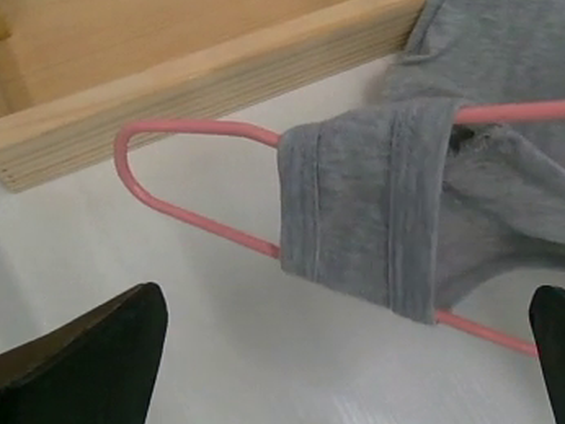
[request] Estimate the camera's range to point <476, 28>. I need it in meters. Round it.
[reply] approximately 0.39 meters
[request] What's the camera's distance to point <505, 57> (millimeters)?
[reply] approximately 398 millimeters
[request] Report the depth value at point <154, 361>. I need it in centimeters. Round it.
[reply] approximately 15 centimeters
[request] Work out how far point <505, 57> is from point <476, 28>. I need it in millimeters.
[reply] approximately 27 millimeters
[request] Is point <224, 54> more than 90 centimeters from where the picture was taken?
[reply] nope
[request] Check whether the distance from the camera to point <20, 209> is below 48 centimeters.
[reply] yep
